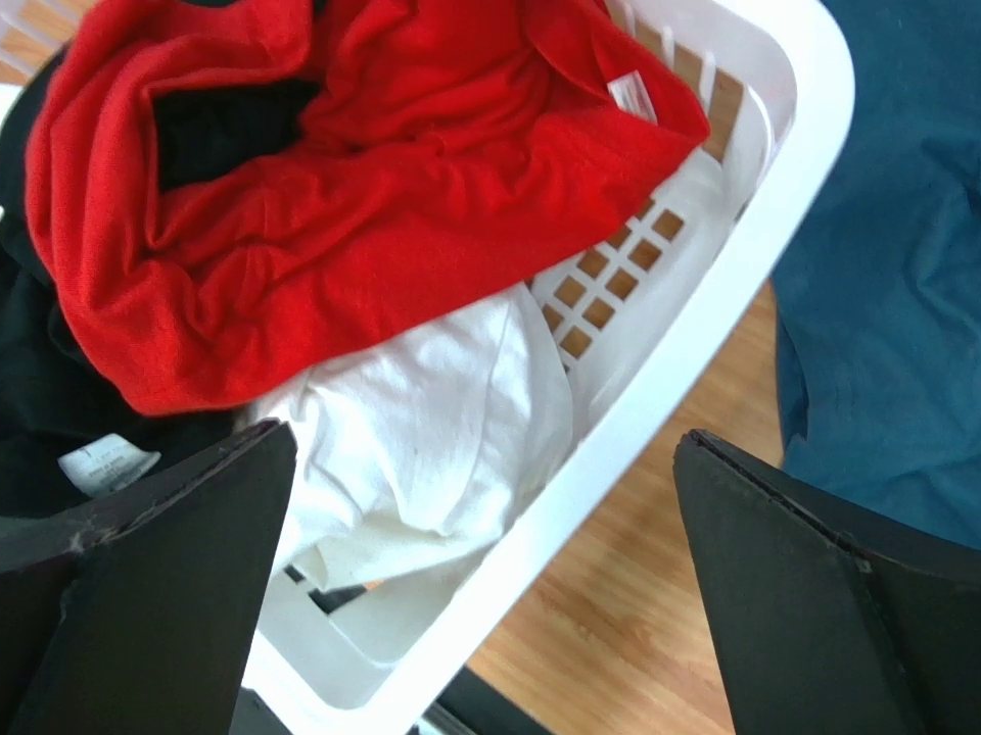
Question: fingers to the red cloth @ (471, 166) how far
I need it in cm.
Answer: approx. 17.0 cm

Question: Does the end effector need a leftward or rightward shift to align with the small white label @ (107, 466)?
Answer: left

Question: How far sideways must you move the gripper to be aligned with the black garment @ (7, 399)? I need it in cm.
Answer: left by 17.6 cm

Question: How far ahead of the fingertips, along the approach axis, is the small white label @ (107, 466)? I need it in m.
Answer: approx. 0.046 m

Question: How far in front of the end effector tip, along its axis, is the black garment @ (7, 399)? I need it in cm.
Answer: approx. 6.1 cm

